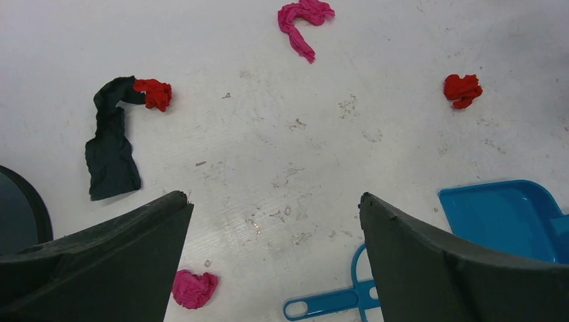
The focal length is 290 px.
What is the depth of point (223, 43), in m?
0.387
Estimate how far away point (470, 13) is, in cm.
42.8
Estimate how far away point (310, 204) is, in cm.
32.5
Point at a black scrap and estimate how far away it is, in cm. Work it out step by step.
Position in the image: (111, 147)
Edge pixels: (111, 197), (117, 77)
Apparent size = √((117 - 111)² + (197 - 77)²) = 120 px
Real size ≈ 13.7 cm
Distance = focal length · real size / apparent size = 290 · 13.7 / 120 = 33.1 cm
